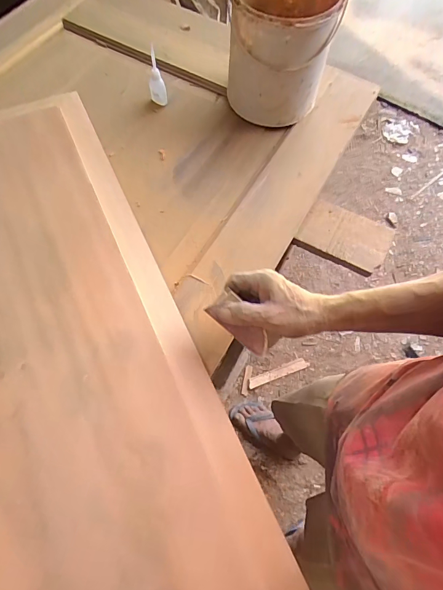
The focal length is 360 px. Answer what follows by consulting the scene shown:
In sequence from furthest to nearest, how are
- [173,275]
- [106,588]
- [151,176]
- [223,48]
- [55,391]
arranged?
[223,48] → [151,176] → [173,275] → [55,391] → [106,588]

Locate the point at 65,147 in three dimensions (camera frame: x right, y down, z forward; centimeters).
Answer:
(-27.1, -25.7, 62.9)

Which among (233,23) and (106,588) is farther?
(233,23)

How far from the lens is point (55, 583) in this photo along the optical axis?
0.370 metres

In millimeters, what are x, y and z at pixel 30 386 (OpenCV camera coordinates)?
(-241, 116, 457)

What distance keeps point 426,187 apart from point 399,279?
557 millimetres

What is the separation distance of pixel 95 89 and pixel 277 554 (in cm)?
82.2

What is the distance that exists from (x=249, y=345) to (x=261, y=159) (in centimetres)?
39.3

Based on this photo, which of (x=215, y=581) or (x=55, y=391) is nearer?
(x=215, y=581)

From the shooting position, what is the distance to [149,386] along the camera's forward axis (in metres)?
0.468

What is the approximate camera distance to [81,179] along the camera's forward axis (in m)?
0.600

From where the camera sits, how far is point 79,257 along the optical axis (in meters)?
0.535

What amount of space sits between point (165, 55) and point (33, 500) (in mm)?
829

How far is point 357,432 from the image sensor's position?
1.326 ft

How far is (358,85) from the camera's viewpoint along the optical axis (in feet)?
2.482

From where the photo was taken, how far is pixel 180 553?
15.45 inches

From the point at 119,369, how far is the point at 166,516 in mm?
181

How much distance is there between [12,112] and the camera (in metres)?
0.682

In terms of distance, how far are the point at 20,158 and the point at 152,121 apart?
0.244 m

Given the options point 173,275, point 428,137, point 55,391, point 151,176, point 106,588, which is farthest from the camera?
point 428,137

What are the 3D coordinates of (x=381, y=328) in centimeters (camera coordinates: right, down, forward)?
(18.8, 3.9, 42.5)

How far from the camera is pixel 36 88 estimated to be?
2.605ft

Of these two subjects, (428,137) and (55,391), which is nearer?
(55,391)
